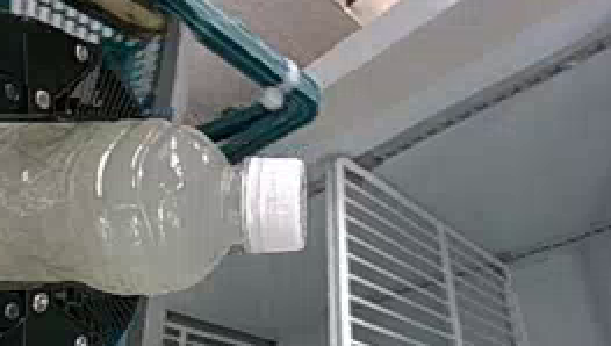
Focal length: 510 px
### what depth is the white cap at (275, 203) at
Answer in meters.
0.155 m.

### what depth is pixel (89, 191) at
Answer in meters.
0.138 m.

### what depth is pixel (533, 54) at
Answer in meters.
0.347 m.

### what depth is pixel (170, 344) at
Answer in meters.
0.759 m.

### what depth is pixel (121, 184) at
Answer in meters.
0.140 m.

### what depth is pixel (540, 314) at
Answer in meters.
0.590 m.

